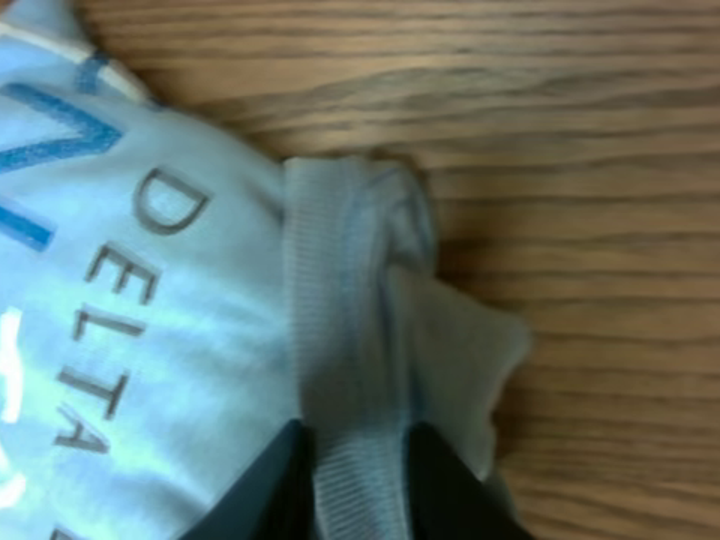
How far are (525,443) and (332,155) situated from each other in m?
0.107

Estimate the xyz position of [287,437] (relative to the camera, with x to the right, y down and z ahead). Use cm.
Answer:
(-1.2, 2.8, 8.2)

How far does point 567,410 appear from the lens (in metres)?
0.149

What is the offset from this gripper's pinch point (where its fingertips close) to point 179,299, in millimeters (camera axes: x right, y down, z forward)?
(-38, -28, 8)

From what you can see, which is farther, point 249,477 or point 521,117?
point 521,117

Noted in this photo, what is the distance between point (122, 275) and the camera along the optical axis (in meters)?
0.104

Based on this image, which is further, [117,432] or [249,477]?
[117,432]

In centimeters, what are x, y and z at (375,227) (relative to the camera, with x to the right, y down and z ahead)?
(0.4, -1.0, 11.2)

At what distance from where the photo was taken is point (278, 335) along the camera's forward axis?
0.339 feet

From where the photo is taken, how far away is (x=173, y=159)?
4.18 inches

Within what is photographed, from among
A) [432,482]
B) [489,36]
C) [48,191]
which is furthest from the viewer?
[489,36]

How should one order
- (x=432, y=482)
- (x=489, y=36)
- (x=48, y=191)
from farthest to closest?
(x=489, y=36) → (x=48, y=191) → (x=432, y=482)

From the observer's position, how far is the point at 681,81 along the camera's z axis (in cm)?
12.4

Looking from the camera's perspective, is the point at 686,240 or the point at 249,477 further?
the point at 686,240

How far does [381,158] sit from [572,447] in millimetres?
106

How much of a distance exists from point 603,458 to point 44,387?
157 millimetres

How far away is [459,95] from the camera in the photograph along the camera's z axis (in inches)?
5.24

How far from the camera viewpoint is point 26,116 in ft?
0.345

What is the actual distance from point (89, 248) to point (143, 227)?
1.3 cm

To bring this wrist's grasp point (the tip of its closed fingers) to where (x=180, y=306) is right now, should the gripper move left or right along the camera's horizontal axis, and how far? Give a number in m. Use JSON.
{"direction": "left", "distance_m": 0.037}

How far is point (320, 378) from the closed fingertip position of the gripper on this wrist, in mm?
15

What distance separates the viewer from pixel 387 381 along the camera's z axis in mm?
101

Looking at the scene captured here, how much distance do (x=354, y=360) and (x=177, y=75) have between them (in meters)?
0.103

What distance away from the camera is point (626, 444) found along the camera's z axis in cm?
14.8

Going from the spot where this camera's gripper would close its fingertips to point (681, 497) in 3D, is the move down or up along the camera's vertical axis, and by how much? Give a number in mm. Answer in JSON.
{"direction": "down", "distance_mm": 36}

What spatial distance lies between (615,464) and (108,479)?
0.470 feet

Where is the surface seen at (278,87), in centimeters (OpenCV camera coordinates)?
(-2.4, -5.3, 14.0)
